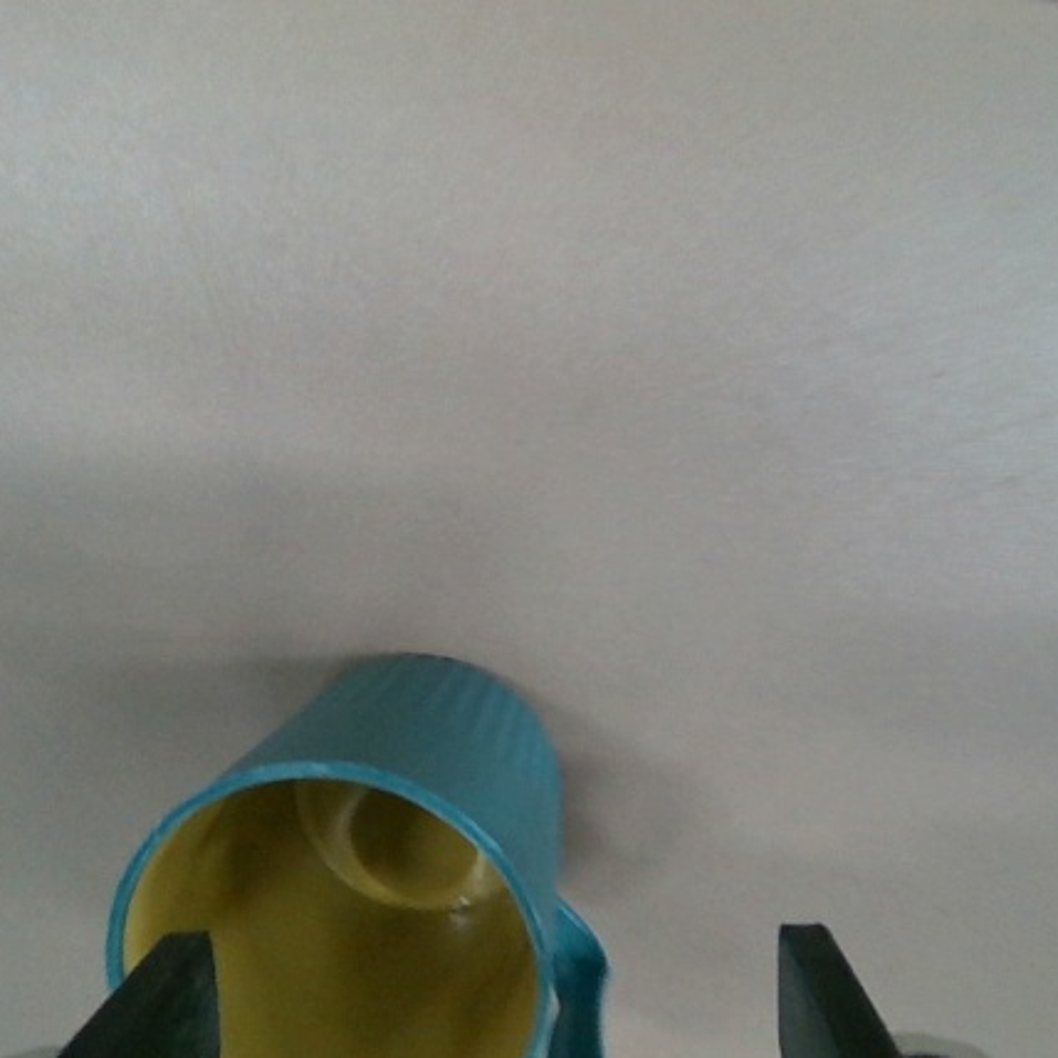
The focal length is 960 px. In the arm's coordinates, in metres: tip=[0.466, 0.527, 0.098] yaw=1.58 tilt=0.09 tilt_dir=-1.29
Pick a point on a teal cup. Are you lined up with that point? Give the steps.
Teal cup: at (372, 955)
Spot straight below the gripper: (530, 835)
Offset right in the picture ≈ -0.042 m
Offset up in the picture ≈ -0.040 m
Picture right, in the arm's axes = (cos(yaw), sin(yaw)) = (cos(1.58), sin(1.58)) = (-0.009, 1.000)
Picture up, in the arm's axes = (-sin(yaw), cos(yaw)) = (-1.000, -0.009)
Move = offset right × picture right + offset up × picture up = -0.042 × (-0.009, 1.000) + (-0.040) × (-1.000, -0.009) = (0.040, -0.042) m
Target = tip + move = (0.466, 0.527) + (0.040, -0.042) = (0.506, 0.485) m
Length of the move = √(0.040² + (-0.042)²) = 0.058 m
Lined up (within 0.02 m)? 0.058 ≥ 0.02, so no
